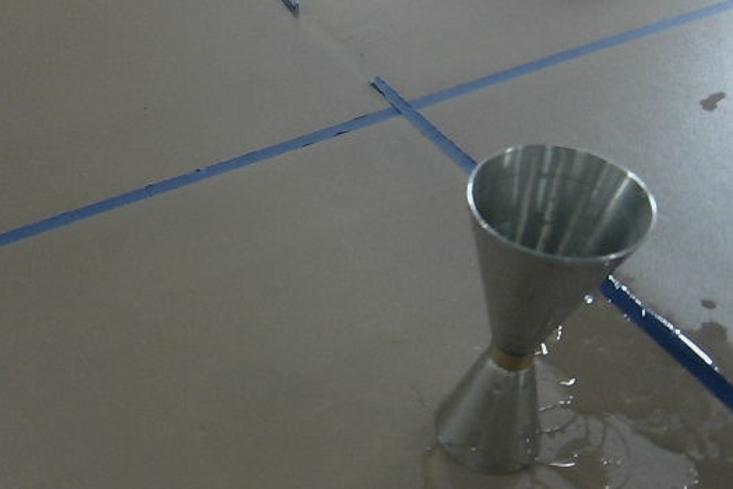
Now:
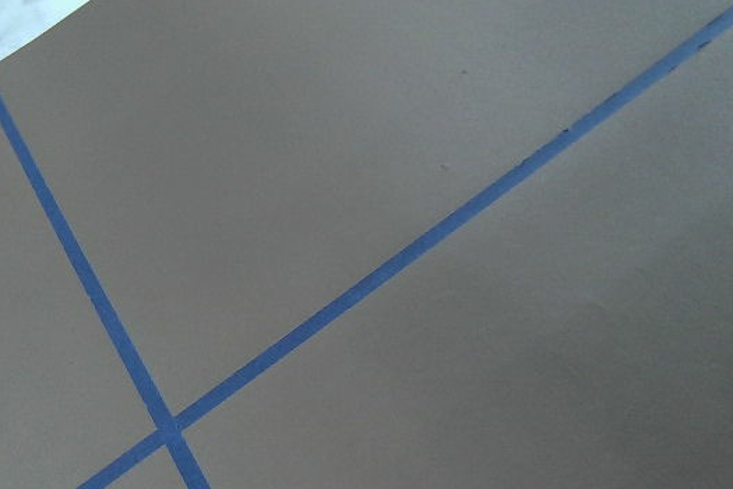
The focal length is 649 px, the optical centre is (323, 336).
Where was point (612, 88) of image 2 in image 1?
[253, 147]
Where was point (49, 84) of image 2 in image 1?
out of view
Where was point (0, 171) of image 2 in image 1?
out of view
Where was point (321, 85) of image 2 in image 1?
[24, 92]
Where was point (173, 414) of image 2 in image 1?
out of view
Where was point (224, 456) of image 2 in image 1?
out of view
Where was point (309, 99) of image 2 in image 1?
[6, 100]
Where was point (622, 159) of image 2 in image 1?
[229, 201]
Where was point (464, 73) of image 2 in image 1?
[145, 110]
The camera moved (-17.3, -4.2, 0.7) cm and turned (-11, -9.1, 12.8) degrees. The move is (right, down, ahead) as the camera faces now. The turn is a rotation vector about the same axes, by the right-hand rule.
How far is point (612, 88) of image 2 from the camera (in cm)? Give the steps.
Match in image 1: (253, 147)
Lens distortion: small
With the camera's turn undone = (253, 147) rotated by (11, 9.1, -12.8) degrees = (297, 16)
Shift in x = 297 − 612 = -315 px
Pixels from centre = 297 − 323 = -26 px
Depth = (focal length × move right − pixels from centre × move ahead) / shift = (649 × (-17.3) − (-26) × 0.7) / (-315) = (-11227.7 − (-18.2)) / (-315) = -11209.5 / (-315) = 35.6 cm
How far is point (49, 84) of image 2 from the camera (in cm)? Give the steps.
Match in image 1: out of view, so can't triangulate
Depth ≈ 51.4 cm
